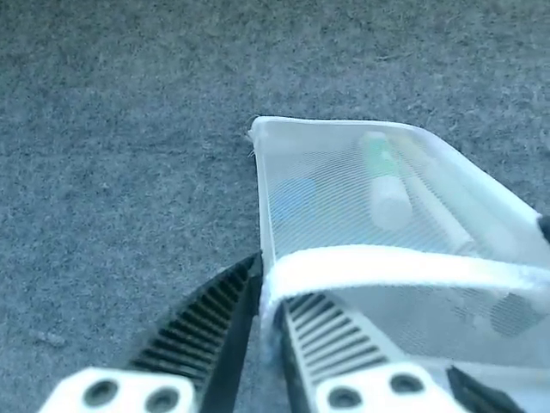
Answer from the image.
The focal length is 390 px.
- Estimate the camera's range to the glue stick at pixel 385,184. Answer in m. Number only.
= 0.255
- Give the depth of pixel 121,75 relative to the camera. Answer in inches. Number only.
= 12.3
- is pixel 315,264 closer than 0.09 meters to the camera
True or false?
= False.
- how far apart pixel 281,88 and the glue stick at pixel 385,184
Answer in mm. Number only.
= 110
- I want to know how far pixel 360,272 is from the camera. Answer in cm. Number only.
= 10.9
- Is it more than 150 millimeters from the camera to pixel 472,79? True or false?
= True.
